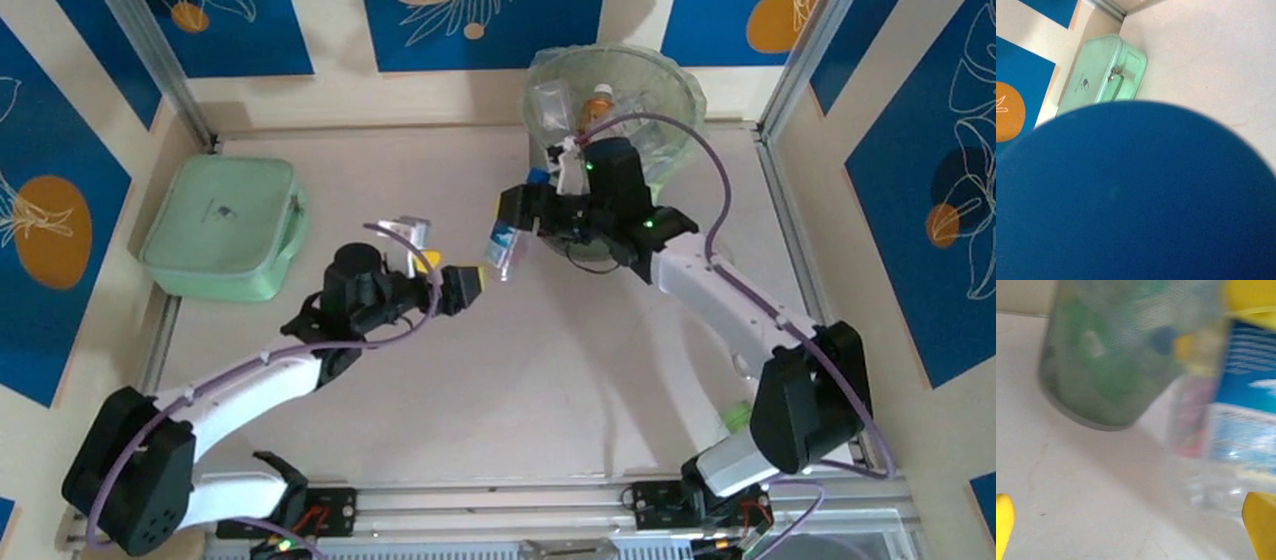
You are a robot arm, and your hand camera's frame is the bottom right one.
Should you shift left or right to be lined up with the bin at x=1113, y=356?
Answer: left
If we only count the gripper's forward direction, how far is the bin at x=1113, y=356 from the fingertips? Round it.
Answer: 21 centimetres
